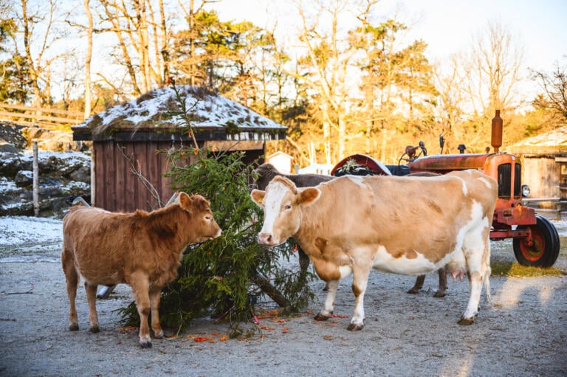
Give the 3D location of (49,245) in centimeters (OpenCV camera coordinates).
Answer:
(-591, 143, 1373)

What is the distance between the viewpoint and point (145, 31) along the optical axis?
1151 inches

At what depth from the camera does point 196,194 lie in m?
6.34

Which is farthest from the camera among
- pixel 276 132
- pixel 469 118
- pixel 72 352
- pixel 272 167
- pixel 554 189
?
pixel 469 118

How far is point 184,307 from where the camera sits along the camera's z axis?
6328 mm

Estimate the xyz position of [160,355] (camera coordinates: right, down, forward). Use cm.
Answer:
(-121, 164, 534)

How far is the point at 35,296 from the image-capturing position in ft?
27.2

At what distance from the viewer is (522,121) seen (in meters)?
40.0

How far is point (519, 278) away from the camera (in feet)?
31.5

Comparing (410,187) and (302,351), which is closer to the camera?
(302,351)

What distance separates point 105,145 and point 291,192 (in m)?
10.3

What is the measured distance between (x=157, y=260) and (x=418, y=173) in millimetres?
5322

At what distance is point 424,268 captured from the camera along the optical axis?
6605 millimetres

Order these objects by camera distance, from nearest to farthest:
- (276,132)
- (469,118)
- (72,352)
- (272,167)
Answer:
1. (72,352)
2. (272,167)
3. (276,132)
4. (469,118)

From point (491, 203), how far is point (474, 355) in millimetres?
2396

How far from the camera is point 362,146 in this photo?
4244cm

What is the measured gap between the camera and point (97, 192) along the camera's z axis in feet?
51.0

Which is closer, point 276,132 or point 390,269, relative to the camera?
point 390,269

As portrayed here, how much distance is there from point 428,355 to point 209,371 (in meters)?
2.15

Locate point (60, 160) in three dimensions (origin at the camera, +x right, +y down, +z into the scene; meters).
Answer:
(-9.07, -1.14, 22.09)

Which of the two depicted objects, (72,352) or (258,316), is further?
(258,316)

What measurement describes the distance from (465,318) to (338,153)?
3362cm

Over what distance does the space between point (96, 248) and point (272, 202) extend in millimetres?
1958
